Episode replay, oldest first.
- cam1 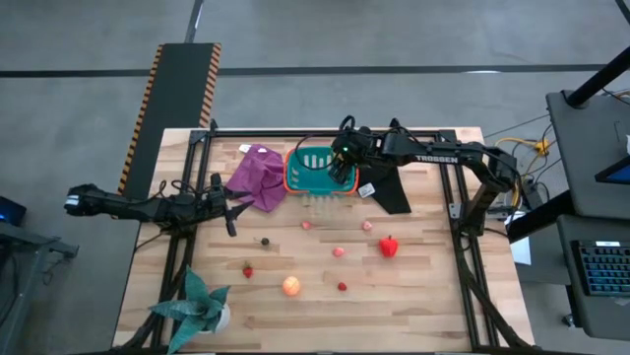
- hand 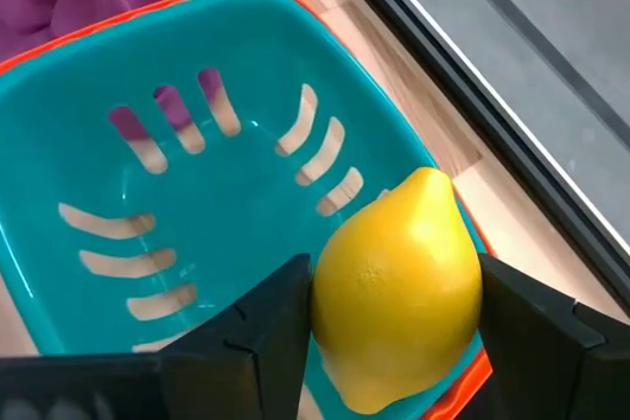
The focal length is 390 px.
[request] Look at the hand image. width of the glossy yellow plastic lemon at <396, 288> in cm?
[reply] 4.3
